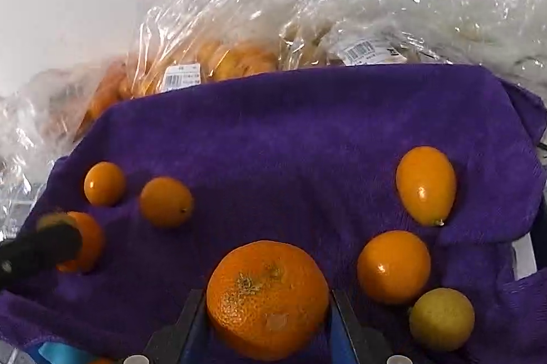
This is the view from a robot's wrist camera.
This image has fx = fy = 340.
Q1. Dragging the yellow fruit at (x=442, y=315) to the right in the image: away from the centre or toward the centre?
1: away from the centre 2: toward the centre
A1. 1: away from the centre

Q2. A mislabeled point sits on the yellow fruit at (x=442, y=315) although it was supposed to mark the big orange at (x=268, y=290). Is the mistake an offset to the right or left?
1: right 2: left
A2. 1: right

